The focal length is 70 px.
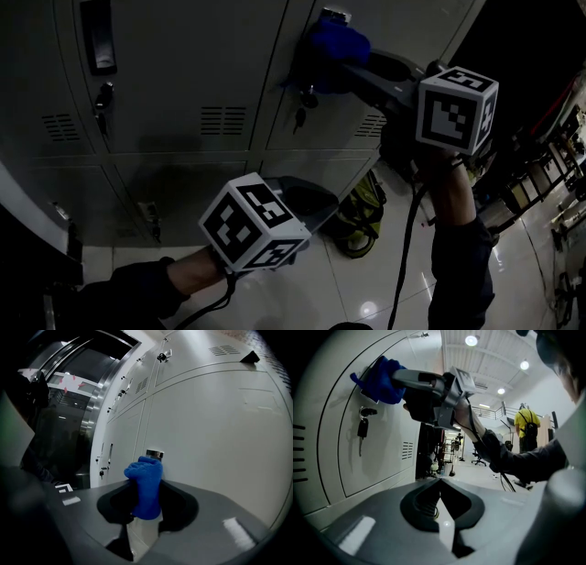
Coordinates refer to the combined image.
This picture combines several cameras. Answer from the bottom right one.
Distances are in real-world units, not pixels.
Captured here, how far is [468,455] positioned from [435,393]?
3429 millimetres

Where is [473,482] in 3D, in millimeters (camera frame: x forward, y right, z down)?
(1116, 638, 657)

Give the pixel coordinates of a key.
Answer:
[362,427]

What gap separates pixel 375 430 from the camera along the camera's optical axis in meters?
0.113

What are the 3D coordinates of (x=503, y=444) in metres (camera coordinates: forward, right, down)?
(0.200, 0.231, -0.009)

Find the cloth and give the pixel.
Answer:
(380, 380)

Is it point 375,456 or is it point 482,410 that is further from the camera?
point 482,410

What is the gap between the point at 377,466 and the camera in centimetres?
11.9

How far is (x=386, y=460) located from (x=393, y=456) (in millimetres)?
23

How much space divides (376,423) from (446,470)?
4.379ft

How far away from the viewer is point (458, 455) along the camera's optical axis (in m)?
3.335

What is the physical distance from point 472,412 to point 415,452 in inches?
10.88

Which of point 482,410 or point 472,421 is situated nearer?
point 472,421

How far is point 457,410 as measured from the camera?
0.496 feet

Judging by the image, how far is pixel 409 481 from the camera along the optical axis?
27.2cm

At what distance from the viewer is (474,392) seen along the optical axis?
0.446 feet

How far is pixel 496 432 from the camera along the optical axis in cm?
346.7

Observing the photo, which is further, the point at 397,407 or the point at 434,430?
the point at 434,430

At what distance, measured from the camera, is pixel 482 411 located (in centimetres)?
381.9
